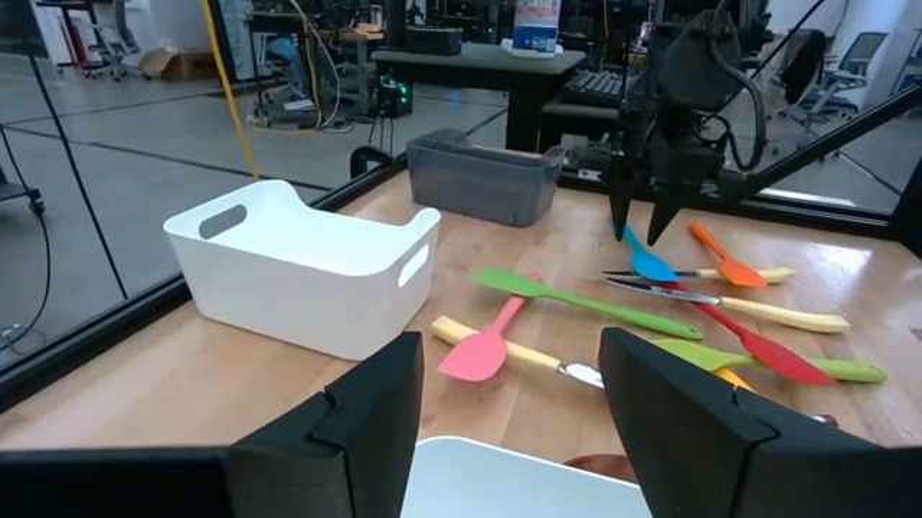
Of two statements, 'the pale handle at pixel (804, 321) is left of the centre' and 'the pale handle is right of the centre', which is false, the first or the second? the first
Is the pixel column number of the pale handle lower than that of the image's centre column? no
